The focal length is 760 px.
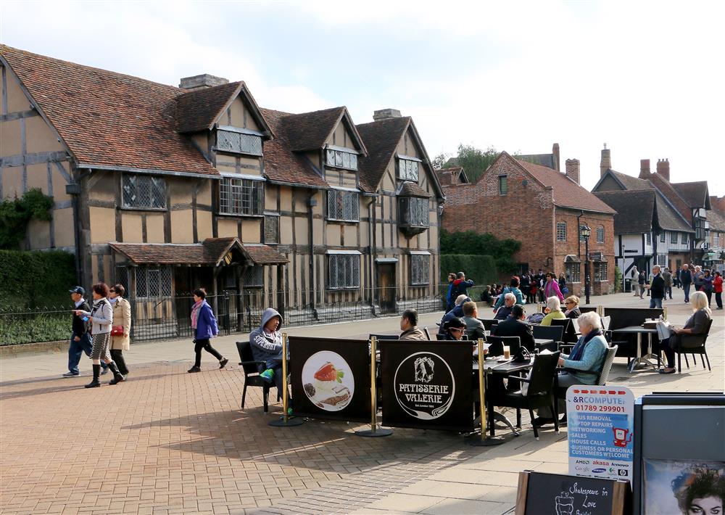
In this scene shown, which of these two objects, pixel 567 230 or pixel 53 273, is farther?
pixel 567 230

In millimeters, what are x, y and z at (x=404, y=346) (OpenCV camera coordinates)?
(506, 1060, 9055)

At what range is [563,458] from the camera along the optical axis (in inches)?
308

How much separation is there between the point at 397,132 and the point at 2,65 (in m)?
16.8

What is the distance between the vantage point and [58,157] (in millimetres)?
22797

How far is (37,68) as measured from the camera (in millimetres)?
24266

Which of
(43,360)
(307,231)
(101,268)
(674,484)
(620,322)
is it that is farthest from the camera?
(307,231)

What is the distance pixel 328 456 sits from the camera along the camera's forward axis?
27.8ft

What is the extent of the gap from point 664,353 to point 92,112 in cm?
1848

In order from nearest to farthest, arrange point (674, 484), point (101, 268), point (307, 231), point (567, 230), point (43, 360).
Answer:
point (674, 484), point (43, 360), point (101, 268), point (307, 231), point (567, 230)

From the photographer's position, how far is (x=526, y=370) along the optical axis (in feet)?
32.1

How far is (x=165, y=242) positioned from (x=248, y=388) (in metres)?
12.1

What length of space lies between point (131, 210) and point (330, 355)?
15.5 meters

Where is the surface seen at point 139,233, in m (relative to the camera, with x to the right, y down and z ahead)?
(-6.91, -0.75, 23.50)

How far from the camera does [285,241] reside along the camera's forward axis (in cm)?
2867

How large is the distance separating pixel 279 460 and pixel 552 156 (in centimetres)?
6740

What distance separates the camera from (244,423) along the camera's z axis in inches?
408

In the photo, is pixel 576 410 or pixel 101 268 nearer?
pixel 576 410

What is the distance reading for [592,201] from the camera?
53000 mm

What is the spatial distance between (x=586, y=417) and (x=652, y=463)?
0.74 m

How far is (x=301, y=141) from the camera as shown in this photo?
1212 inches

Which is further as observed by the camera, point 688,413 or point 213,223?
point 213,223

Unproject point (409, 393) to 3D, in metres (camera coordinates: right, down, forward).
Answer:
(0.57, 1.62, 9.06)
